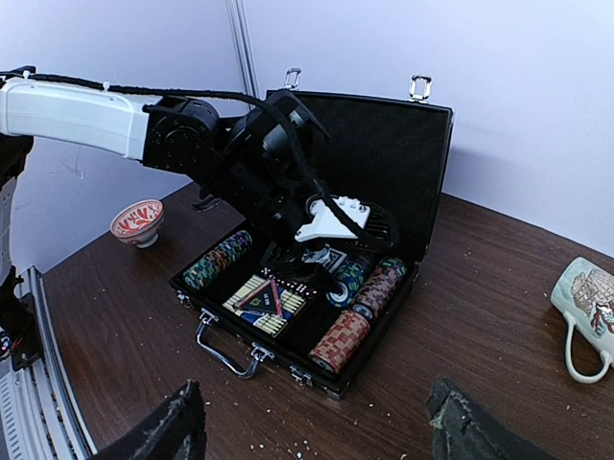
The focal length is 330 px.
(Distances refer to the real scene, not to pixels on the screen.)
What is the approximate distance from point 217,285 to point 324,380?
0.728ft

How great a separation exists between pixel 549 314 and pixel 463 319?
12.8 centimetres

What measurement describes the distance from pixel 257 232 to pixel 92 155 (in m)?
0.46

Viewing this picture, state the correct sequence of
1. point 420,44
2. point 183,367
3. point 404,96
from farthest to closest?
1. point 404,96
2. point 420,44
3. point 183,367

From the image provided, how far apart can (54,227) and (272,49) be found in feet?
2.25

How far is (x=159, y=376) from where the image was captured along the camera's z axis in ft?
1.15

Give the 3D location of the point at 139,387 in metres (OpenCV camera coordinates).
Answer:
(-0.217, 0.202, 0.338)

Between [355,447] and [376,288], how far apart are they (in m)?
0.18

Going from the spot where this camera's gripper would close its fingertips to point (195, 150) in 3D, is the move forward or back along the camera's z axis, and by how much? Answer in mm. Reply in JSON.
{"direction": "forward", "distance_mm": 175}

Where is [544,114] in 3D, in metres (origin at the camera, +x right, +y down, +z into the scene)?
(0.366, -0.179, 0.400)

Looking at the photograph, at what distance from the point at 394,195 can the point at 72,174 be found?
26.80 inches

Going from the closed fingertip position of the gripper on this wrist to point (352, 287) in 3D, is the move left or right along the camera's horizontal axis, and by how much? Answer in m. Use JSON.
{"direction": "right", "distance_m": 0.050}

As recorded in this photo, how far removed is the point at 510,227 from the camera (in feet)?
1.63

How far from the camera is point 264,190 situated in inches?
12.45

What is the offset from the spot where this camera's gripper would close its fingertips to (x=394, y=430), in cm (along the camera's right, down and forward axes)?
(8.2, 14.9, 18.4)

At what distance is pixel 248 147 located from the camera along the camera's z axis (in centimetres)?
29.1

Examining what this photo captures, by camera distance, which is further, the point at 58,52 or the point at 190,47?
the point at 190,47

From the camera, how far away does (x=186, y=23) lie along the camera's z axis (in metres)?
0.66

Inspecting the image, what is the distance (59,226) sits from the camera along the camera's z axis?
606 millimetres

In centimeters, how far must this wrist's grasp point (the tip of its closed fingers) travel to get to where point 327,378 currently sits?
23.2

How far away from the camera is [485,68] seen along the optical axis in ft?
1.42

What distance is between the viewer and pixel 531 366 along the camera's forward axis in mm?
297

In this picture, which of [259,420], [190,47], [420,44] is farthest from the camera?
[190,47]

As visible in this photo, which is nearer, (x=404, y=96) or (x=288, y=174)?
(x=288, y=174)

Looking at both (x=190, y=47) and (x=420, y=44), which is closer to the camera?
(x=420, y=44)

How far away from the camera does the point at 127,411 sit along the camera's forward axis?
1.015ft

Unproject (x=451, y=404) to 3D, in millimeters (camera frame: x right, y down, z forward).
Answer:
(39, 49, 75)
